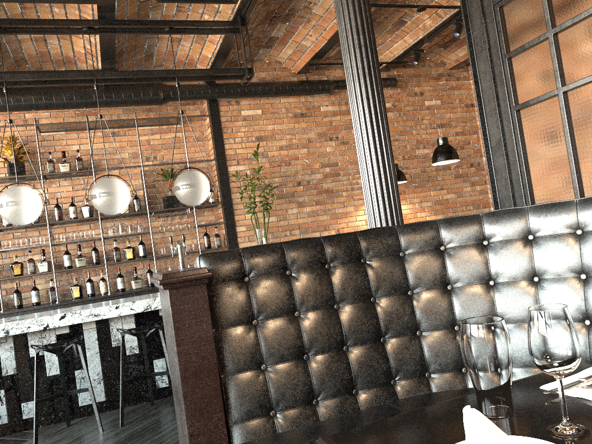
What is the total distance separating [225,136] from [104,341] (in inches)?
126

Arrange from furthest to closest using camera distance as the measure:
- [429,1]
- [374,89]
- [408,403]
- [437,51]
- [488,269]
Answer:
[437,51], [429,1], [374,89], [488,269], [408,403]

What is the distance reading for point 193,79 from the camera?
506 centimetres

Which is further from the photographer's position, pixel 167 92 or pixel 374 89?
pixel 167 92

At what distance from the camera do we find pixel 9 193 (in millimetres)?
4244

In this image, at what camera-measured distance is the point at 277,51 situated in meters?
6.63

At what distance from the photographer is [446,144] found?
524cm

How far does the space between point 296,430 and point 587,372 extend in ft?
3.40

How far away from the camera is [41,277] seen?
244 inches

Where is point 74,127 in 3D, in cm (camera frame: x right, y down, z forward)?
(-274, -117, 633)

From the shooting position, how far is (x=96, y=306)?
4322mm

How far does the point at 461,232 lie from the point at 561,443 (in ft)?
4.48

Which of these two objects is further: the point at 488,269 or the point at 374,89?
the point at 374,89

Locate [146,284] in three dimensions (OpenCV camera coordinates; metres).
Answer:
(-1.92, 0.80, 6.58)

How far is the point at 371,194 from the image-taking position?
284 cm

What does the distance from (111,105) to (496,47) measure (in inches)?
179

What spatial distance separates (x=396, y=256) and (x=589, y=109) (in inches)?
48.1

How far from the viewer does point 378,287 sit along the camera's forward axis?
2216mm

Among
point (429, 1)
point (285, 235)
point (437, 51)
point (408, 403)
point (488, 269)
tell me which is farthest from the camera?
point (437, 51)

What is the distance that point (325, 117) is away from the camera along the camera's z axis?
282 inches

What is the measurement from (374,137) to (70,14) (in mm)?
3583

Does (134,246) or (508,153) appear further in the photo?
(134,246)

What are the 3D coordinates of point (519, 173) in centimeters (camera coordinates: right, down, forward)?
(127, -27, 292)
